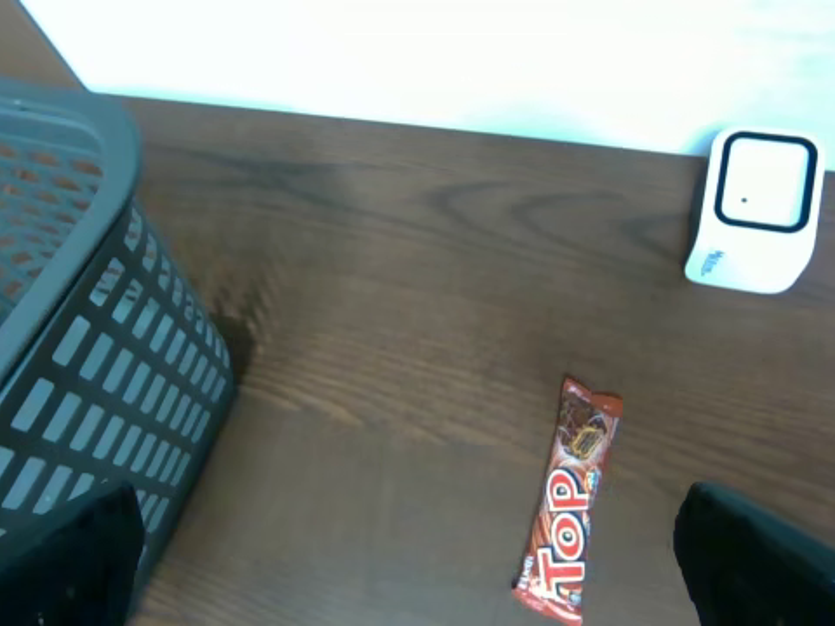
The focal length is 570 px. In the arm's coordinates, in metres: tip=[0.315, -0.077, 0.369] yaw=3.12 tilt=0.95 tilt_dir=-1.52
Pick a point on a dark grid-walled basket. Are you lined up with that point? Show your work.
Dark grid-walled basket: at (39, 381)
Spot straight below the gripper: (449, 591)
Error right in the image ~ -0.194 m
Error up in the image ~ 0.085 m
Image right, in the arm's axes = (cos(yaw), sin(yaw)) = (cos(3.12), sin(3.12)) = (-1.000, 0.022)
Image up, in the arm's axes = (-sin(yaw), cos(yaw)) = (-0.022, -1.000)
Move = error right * image right + error up * image up = -0.194 * (-1.000, 0.022) + 0.085 * (-0.022, -1.000) = (0.192, -0.089) m
Goal = tip + move = (0.315, -0.077) + (0.192, -0.089) = (0.507, -0.166) m
Distance to move = sqrt(0.192**2 + (-0.089)**2) = 0.212 m
Lined up (within 0.02 m)? 0.212 >= 0.02, so no
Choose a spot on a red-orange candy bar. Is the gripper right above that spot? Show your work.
Red-orange candy bar: at (552, 572)
Spot straight below the gripper: (449, 591)
Error right in the image ~ 0.076 m
Error up in the image ~ 0.012 m
Image right, in the arm's axes = (cos(yaw), sin(yaw)) = (cos(3.12), sin(3.12)) = (-1.000, 0.022)
Image up, in the arm's axes = (-sin(yaw), cos(yaw)) = (-0.022, -1.000)
Move = error right * image right + error up * image up = 0.076 * (-1.000, 0.022) + 0.012 * (-0.022, -1.000) = (-0.076, -0.010) m
Goal = tip + move = (0.315, -0.077) + (-0.076, -0.010) = (0.239, -0.087) m
Distance to move = sqrt((-0.076)**2 + (-0.010)**2) = 0.077 m
Lined up (within 0.02 m)? 0.077 >= 0.02, so no
